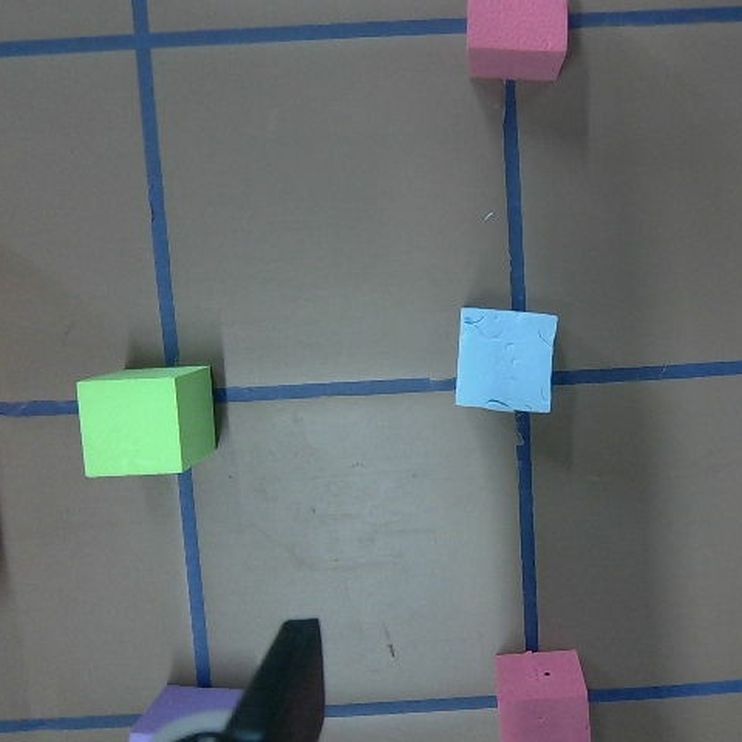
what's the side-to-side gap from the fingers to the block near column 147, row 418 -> Left by 21.7 cm
